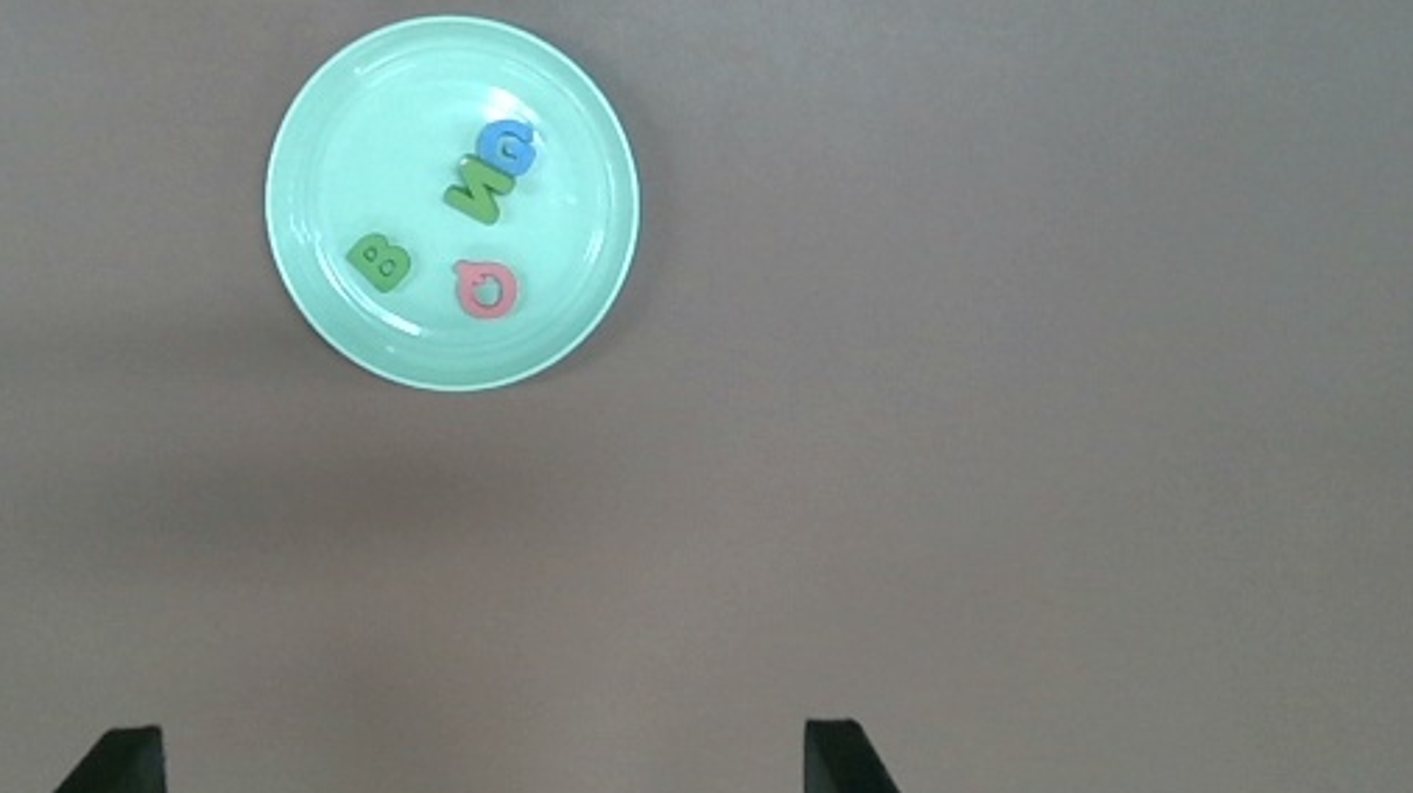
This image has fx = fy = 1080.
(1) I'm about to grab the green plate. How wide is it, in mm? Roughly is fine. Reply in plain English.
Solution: Just about 198 mm.
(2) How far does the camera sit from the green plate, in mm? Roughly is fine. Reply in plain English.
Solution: It's 593 mm away.
